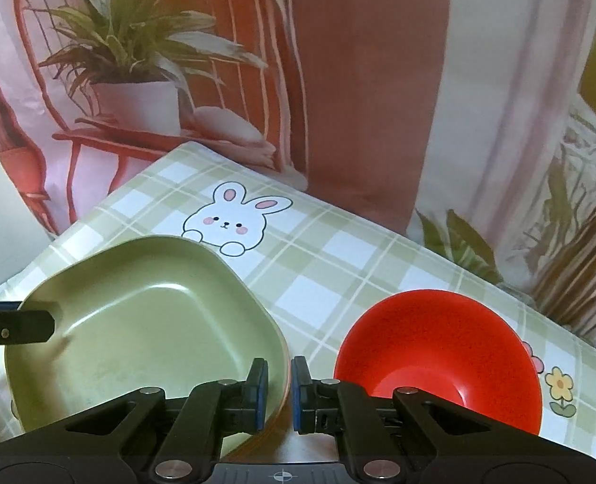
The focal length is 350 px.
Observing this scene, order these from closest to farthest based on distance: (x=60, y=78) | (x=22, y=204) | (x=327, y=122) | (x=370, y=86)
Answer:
(x=370, y=86), (x=327, y=122), (x=60, y=78), (x=22, y=204)

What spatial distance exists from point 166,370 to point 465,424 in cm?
15.2

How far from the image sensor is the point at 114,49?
323 mm

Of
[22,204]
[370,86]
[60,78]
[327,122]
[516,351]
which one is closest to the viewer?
[516,351]

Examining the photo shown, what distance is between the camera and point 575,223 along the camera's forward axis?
0.727 ft

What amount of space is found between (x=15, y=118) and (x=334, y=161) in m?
0.593

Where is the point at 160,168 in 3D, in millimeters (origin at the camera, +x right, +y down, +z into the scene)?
(-150, -84, 368)

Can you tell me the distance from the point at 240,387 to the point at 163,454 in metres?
0.046

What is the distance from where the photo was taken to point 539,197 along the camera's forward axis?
9.14 inches

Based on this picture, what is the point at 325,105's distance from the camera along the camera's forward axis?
291 millimetres

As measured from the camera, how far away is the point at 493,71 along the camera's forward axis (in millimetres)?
191

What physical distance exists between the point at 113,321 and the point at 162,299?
33mm

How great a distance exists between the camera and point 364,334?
0.601 ft

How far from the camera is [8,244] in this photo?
0.828 metres

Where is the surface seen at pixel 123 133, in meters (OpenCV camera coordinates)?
(-0.249, -0.163, 0.453)

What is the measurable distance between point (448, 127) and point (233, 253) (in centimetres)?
19.6

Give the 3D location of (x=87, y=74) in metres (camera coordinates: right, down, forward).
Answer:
(-0.269, -0.230, 0.367)

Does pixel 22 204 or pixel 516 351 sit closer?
pixel 516 351

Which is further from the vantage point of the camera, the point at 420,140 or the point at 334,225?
the point at 334,225

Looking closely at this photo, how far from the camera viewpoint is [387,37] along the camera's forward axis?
21.5cm

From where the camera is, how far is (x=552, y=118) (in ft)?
0.612

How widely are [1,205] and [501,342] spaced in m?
1.117

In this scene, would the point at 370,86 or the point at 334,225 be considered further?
the point at 334,225
